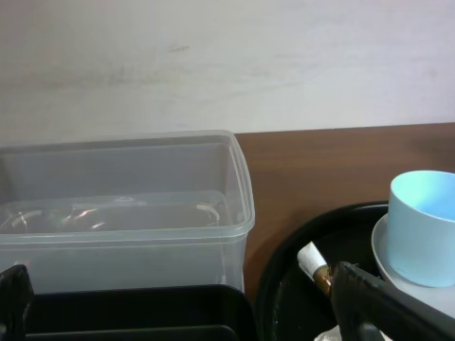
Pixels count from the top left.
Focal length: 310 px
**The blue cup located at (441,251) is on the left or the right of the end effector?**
right

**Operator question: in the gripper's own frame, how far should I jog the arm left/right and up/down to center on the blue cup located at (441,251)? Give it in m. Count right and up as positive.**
0.210, -0.095

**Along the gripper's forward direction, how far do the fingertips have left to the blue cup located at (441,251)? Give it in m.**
0.123

